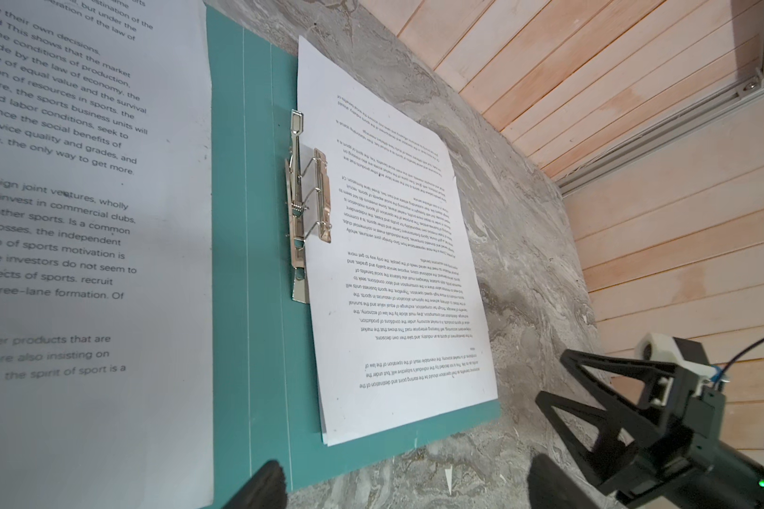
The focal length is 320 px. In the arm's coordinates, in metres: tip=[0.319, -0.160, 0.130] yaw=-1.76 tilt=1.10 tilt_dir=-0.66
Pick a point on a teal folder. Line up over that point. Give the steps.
Teal folder: pixel (265, 377)
Where the gripper would land: (257, 468)
Offset right in the picture ≈ -0.005 m (measured in the arm's xy plane; from this camera angle, the point appears right of the landing spot)
Offset up in the picture ≈ 0.045 m
Picture right, in the arm's axes = (cos(yaw), sin(yaw)) = (cos(-1.76), sin(-1.76)) = (-0.188, -0.982)
Picture up, in the arm's axes = (-sin(yaw), cos(yaw)) = (0.982, -0.188)
Move = offset right · picture right + offset up · picture up = -0.005 · (-0.188, -0.982) + 0.045 · (0.982, -0.188) = (0.045, -0.004) m
Target = tip + move = (0.319, -0.160) + (0.045, -0.004) = (0.364, -0.164) m
Distance to move = √(0.045² + (-0.004)²) = 0.045 m
Lined up to begin with (within 0.02 m)? 0.045 ≥ 0.02, so no
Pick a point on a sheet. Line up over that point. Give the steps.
Sheet: pixel (398, 314)
Where the gripper would land: (257, 468)
Offset right in the picture ≈ 0.096 m
Offset up in the picture ≈ 0.109 m
Picture right, in the arm's axes = (cos(yaw), sin(yaw)) = (cos(-1.76), sin(-1.76)) = (-0.188, -0.982)
Picture up, in the arm's axes = (-sin(yaw), cos(yaw)) = (0.982, -0.188)
Move = offset right · picture right + offset up · picture up = 0.096 · (-0.188, -0.982) + 0.109 · (0.982, -0.188) = (0.089, -0.115) m
Target = tip + move = (0.319, -0.160) + (0.089, -0.115) = (0.408, -0.275) m
Distance to move = √(0.089² + (-0.115)²) = 0.145 m
Lined up to begin with (within 0.02 m)? 0.145 ≥ 0.02, so no
